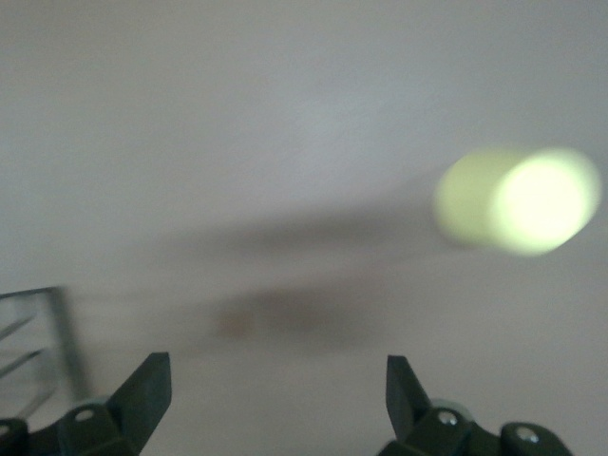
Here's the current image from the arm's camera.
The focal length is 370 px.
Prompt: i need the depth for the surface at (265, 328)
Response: Maybe 322 mm.

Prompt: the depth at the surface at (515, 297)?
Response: Maybe 308 mm.

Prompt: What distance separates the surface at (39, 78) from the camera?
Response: It's 300 mm away.

